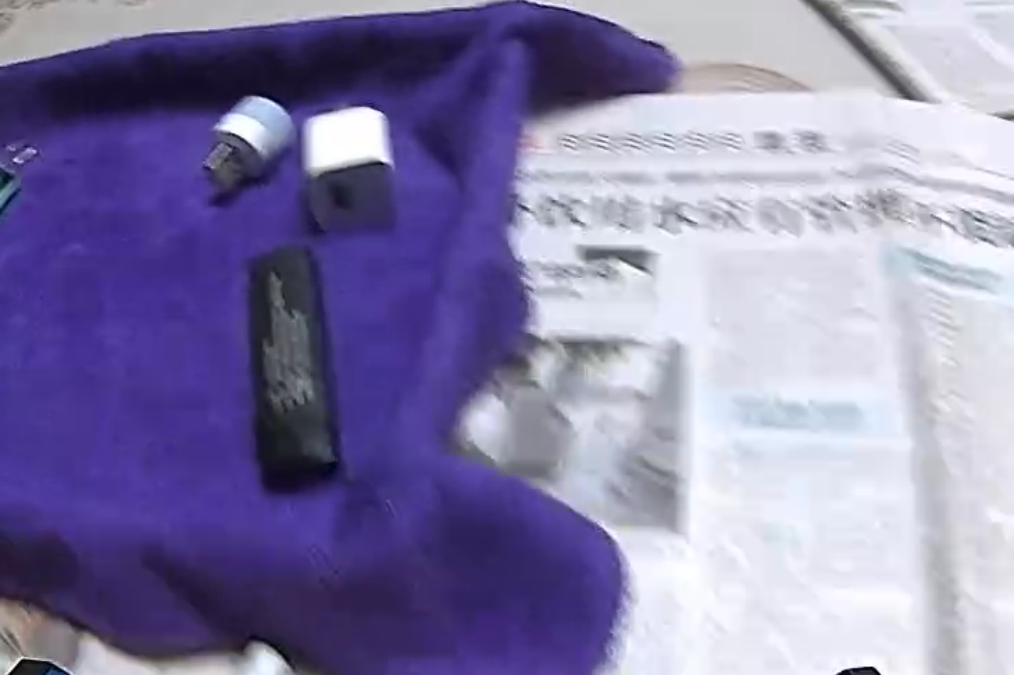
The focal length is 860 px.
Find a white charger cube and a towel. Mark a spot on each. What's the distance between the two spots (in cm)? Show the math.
White charger cube: at (342, 145), depth ≈ 24.8 cm
Towel: at (71, 464), depth ≈ 23.0 cm
Difference across the image ≈ 12.3 cm
Depth difference = 24.8 - 23.0 = 1.8 cm
Distance = sqrt(difference across the image^2 + depth difference^2) = sqrt(12.3^2 + 1.8^2) = 12.4 cm
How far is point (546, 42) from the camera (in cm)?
26.2
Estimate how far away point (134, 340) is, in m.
0.252
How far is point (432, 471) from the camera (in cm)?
17.0
